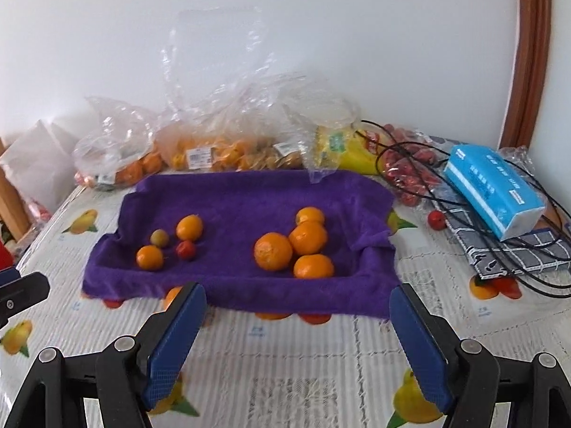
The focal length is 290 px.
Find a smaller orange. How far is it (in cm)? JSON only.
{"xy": [309, 237], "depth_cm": 31.9}
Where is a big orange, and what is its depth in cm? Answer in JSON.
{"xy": [272, 251], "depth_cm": 30.6}
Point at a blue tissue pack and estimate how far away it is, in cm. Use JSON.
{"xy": [490, 183], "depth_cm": 33.1}
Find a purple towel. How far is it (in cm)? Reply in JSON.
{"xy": [238, 206], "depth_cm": 42.1}
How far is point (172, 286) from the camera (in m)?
0.278
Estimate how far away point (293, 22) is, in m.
0.451
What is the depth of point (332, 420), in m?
0.194
